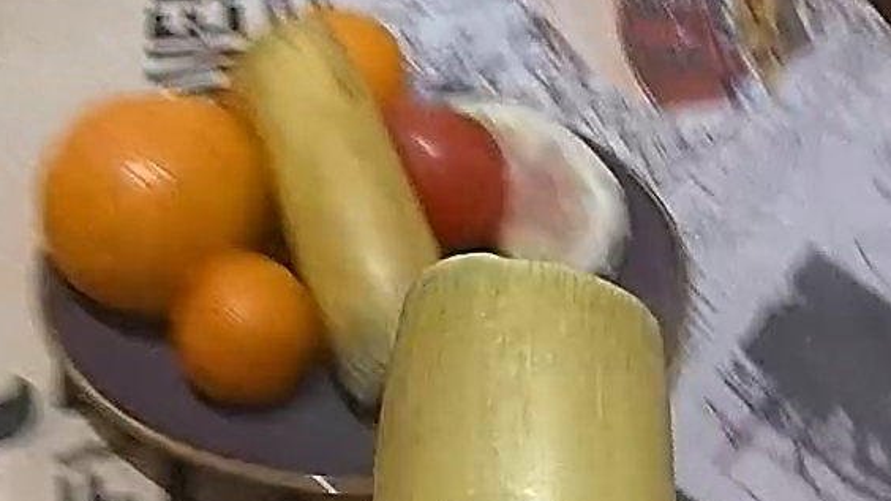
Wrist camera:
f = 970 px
Question: To sit in the horizontal centre of the image, should the small orange at <248, 335> move right or left?
(1) right
(2) left
Answer: (1)

Question: The dark plate at <308, 441> remains still. In the picture, must the small orange at <248, 335> travel down or up to get to it?
(1) up
(2) down
Answer: (2)

Question: Is the small orange at <248, 335> too wide for the fingers, given they open to 5.6 cm?
(1) No
(2) Yes
Answer: (1)

